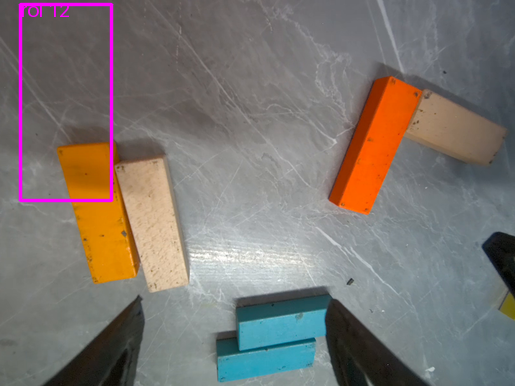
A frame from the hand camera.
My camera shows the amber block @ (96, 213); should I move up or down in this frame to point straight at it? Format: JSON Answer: {"estimate": "up"}
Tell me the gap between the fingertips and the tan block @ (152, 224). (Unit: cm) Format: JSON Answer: {"estimate_cm": 7.9}
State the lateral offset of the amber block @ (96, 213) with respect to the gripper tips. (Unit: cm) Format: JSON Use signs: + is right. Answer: {"right_cm": -8.8}
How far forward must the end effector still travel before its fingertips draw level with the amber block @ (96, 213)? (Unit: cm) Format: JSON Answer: {"estimate_cm": 5.3}
